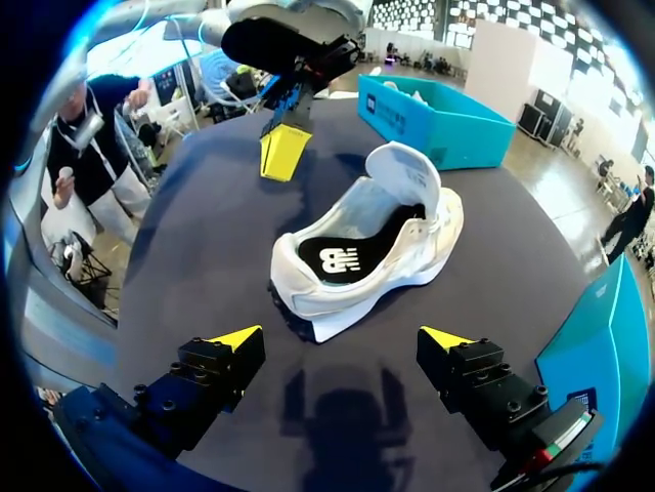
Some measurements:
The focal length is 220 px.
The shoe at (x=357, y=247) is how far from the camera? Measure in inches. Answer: About 8.7 in
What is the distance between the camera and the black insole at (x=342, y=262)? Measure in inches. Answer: About 7.9 in
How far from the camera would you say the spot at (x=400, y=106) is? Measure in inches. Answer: About 14.6 in
